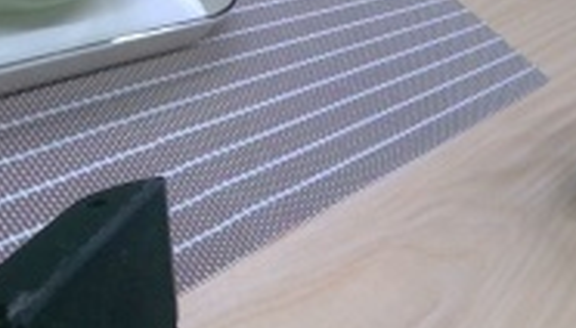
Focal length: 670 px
range delta the spot at (534, 181) minus the spot at (345, 289) = 71 millimeters
range to the spot at (23, 60) = 217 millimeters
estimated depth of the spot at (26, 215) = 203 millimeters
estimated depth of the spot at (267, 292) = 209 millimeters
measured depth of the spot at (329, 233) = 232 millimeters
measured depth of the spot at (29, 94) = 234 millimeters
